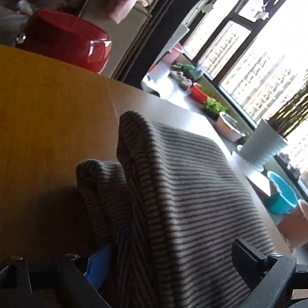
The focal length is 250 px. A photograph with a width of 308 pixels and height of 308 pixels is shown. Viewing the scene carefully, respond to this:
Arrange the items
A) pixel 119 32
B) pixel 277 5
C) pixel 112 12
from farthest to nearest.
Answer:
1. pixel 277 5
2. pixel 119 32
3. pixel 112 12

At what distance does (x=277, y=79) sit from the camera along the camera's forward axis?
2450 mm

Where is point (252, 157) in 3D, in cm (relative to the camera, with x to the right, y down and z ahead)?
(83.7, 1.6, 202.3)

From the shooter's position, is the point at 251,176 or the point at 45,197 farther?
the point at 251,176

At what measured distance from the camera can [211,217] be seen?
6.34 inches

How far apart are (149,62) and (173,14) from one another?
1.153ft

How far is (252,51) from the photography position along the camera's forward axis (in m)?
2.77

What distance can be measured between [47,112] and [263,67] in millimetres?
2886

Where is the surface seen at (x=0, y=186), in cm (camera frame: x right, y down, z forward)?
(-12.9, 2.3, 18.1)

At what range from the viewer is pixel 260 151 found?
1973 mm

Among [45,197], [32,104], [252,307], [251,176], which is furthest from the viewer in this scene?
[251,176]

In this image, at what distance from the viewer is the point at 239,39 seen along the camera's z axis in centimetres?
296.6

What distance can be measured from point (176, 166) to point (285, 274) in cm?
11.1

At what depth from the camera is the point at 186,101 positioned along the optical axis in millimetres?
2611

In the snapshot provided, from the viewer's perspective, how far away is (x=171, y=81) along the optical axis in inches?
114.62

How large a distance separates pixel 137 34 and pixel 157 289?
910mm

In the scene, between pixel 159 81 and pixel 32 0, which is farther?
pixel 159 81

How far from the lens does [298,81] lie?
222.7 centimetres

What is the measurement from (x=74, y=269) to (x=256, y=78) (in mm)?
3029

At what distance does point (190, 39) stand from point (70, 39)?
3861mm

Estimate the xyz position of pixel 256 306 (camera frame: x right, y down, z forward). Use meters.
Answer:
(0.030, 0.044, 0.059)

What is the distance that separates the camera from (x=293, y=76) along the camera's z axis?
2287mm

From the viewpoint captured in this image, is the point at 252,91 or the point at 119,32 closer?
the point at 119,32
